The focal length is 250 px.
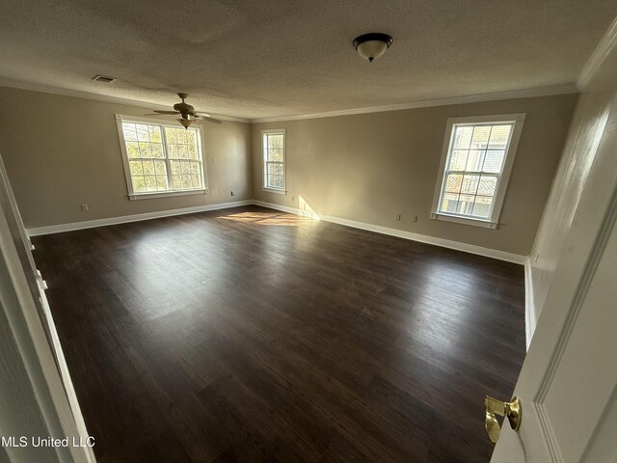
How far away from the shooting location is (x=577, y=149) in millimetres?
2314

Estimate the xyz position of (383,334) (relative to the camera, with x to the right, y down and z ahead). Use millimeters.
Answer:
(651, 895, 2191)

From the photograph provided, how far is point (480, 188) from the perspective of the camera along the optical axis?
157 inches

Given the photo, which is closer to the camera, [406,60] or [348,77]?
[406,60]

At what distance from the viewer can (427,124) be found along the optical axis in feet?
13.9

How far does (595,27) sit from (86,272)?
17.2 ft

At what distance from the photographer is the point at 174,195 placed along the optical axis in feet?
19.3

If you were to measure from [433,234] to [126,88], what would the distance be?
549 centimetres

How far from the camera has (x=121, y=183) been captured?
16.5 ft

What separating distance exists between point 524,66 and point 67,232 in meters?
6.91

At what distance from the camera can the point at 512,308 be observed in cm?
265

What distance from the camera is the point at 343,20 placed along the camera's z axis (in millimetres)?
1787

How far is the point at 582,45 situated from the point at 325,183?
4259 mm

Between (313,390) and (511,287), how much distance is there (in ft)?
9.36

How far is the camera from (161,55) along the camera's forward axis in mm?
2467

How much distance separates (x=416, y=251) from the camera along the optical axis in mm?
4191

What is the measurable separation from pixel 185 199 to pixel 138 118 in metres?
1.89

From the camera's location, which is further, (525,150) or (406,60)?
(525,150)

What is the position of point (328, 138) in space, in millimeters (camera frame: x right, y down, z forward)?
(437, -2059, 5562)

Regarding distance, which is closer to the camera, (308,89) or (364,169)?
(308,89)

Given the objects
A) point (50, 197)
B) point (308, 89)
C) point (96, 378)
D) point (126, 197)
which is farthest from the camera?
point (126, 197)

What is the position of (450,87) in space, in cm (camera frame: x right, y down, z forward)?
(186, -189, 330)

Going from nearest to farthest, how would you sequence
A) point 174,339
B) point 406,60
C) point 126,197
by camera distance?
point 174,339 → point 406,60 → point 126,197
